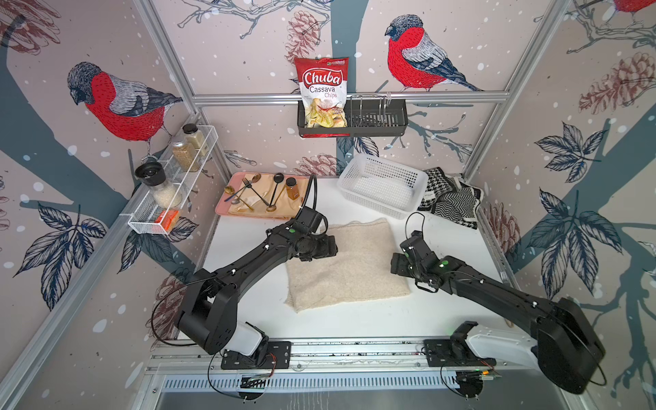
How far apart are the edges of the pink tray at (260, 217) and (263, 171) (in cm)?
24.7
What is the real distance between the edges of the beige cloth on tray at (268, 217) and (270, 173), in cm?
23.9
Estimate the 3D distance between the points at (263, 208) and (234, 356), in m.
0.561
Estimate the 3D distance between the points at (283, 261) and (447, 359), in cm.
57.9
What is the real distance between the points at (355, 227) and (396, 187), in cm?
31.9
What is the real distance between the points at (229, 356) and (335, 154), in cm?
88.4
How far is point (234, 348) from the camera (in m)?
0.552
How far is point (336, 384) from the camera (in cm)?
70.3
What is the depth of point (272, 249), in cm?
55.6
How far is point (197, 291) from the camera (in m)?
0.440
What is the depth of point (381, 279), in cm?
88.2
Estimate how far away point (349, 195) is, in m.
1.079
